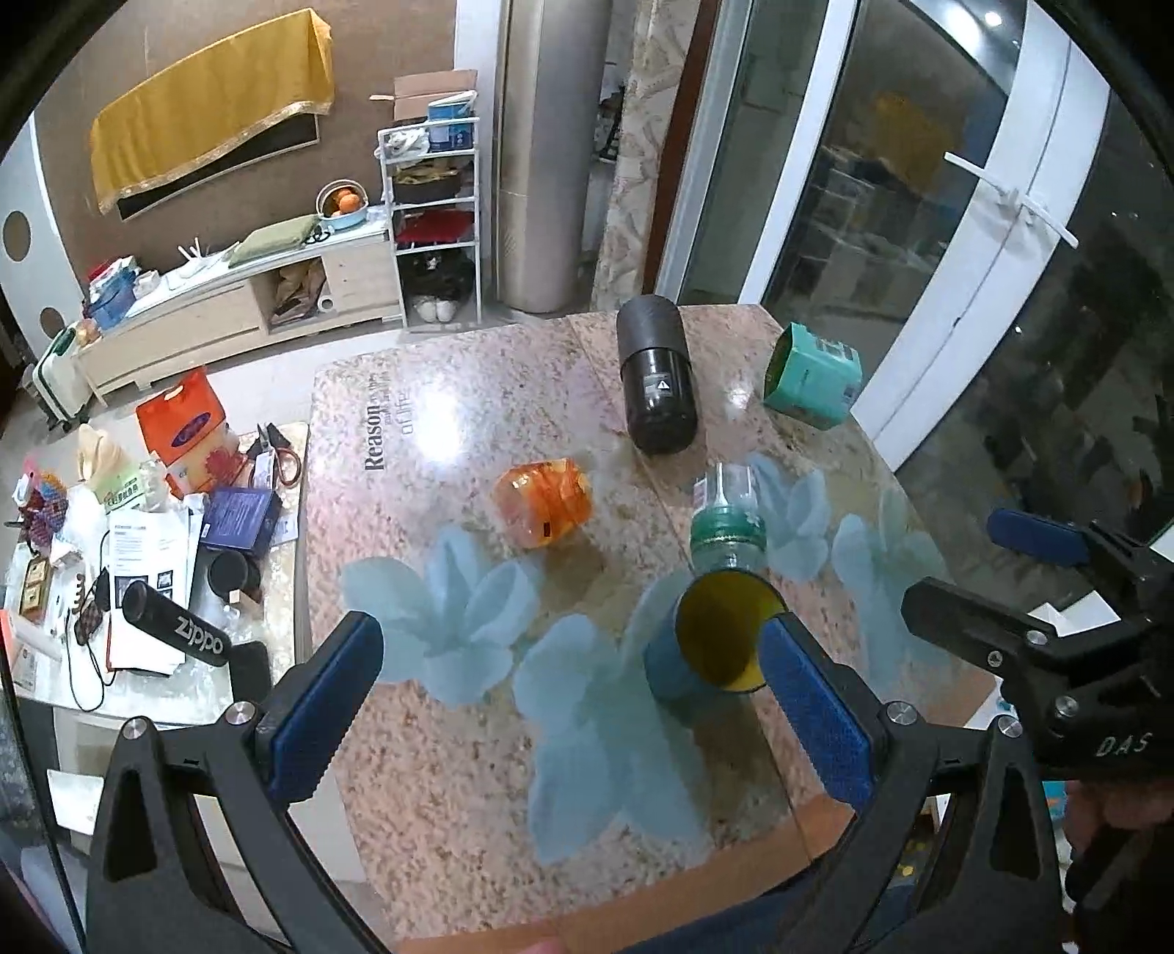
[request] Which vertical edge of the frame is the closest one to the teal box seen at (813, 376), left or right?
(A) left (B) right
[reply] B
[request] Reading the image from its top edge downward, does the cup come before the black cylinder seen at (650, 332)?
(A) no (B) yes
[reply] A
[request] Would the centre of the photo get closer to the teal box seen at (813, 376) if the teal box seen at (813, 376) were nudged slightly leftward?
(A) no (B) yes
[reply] B
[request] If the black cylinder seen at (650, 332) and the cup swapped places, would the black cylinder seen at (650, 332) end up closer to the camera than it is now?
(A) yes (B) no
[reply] A
